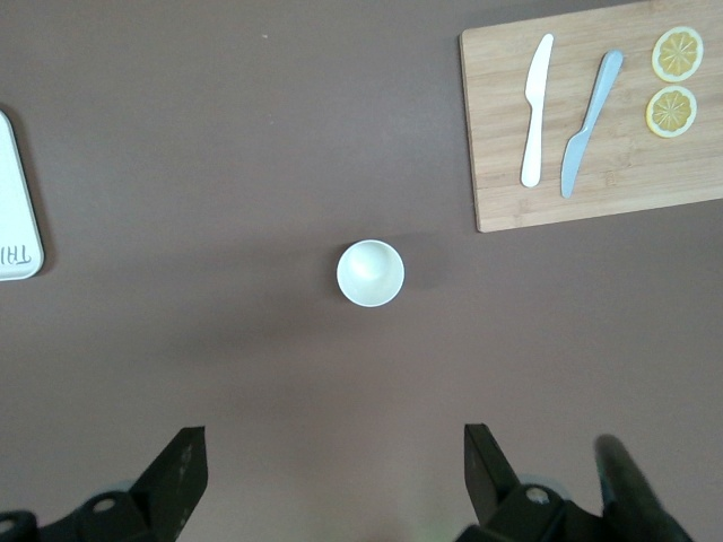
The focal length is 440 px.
What's the grasp width for the white plastic cup located at (369, 270), in cm? Answer: Roughly 7.9 cm.
